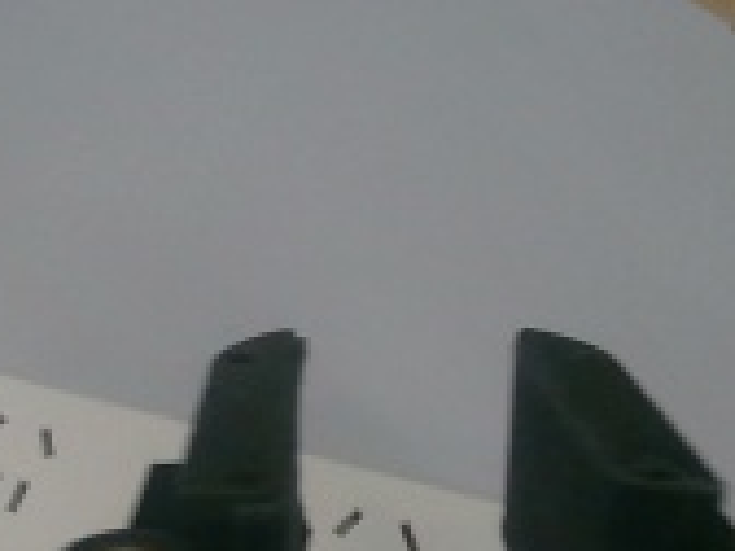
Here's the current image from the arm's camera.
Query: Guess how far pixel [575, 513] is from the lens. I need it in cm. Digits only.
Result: 8.5
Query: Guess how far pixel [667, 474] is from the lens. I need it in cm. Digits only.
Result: 7.9
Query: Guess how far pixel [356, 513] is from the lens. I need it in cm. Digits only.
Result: 20.6
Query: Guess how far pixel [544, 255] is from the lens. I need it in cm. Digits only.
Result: 30.9
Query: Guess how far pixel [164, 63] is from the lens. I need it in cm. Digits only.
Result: 35.1
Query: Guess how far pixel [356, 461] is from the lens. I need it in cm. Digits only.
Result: 25.1
